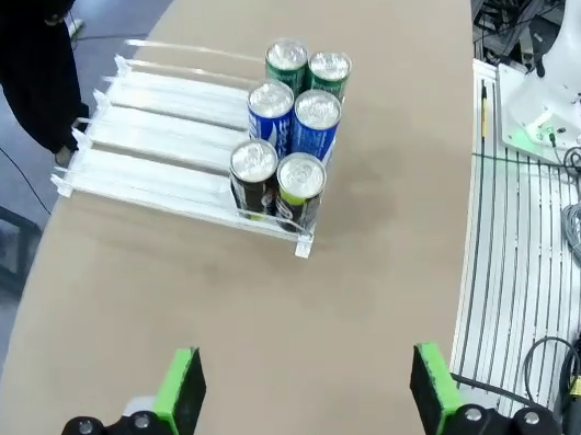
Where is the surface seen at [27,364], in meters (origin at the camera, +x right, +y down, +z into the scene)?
(-0.368, 0.199, 0.436)

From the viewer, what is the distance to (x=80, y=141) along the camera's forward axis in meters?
0.540

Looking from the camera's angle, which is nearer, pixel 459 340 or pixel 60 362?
pixel 60 362

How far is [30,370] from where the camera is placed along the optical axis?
43.3 cm

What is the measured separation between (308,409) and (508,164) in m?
0.633

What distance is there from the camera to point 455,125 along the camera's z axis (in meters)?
0.604

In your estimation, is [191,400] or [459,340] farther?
[459,340]

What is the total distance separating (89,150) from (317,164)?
36.3 cm

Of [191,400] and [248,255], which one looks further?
[248,255]

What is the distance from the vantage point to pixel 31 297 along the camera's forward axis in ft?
1.539

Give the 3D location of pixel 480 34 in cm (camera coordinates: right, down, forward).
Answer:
(96.2, -95.0, 171.1)

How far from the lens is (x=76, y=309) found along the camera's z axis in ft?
1.539

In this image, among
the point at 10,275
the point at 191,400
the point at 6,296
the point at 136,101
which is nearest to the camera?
the point at 191,400

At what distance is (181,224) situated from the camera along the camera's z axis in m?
0.519

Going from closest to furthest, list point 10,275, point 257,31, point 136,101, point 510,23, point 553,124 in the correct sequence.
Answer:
point 136,101, point 257,31, point 553,124, point 10,275, point 510,23

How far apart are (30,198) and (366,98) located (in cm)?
153.8

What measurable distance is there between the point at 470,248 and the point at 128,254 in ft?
1.883

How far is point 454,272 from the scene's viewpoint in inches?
20.27

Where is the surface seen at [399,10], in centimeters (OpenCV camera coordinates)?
(21.5, -42.1, 70.1)

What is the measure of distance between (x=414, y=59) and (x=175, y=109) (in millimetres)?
424

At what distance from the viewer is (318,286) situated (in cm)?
50.0

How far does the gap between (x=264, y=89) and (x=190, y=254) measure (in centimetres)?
23.1

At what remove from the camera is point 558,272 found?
66.2 cm
